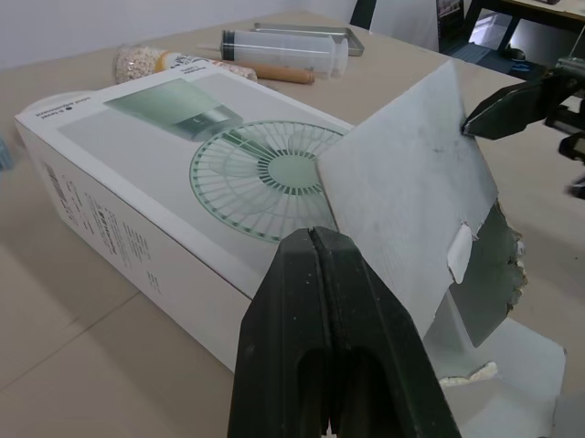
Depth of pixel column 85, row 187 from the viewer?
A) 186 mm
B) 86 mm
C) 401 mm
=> A
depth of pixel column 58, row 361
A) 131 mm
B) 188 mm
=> B
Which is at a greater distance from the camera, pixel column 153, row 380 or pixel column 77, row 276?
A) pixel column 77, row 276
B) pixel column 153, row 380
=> A
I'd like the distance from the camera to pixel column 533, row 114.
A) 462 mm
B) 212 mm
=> B
